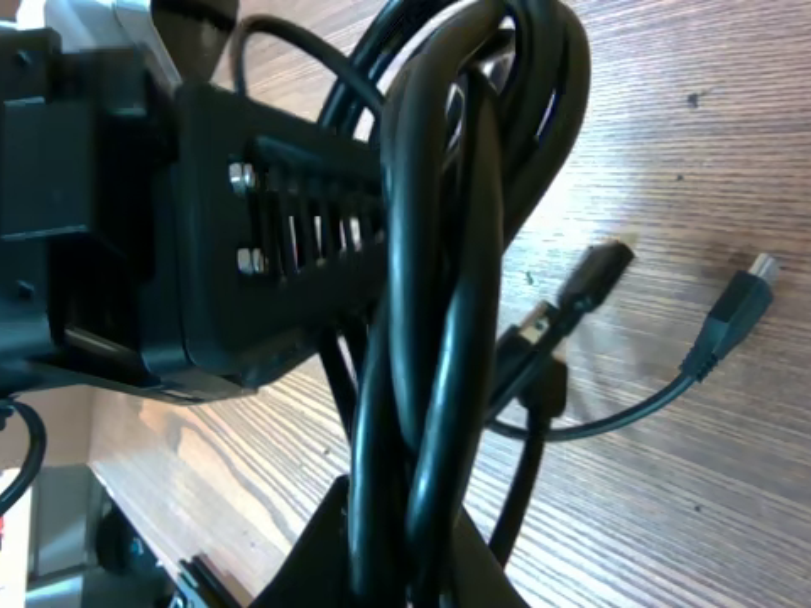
I'm curious how long the small plug near [744, 303] is.
A. 2.8cm B. 1.5cm C. 5.3cm
C
Hey, how wide's the small plug near [744, 303]?
1.6cm
What's the camera's distance to the small plug near [744, 303]?
A. 19.9cm B. 9.3cm
A
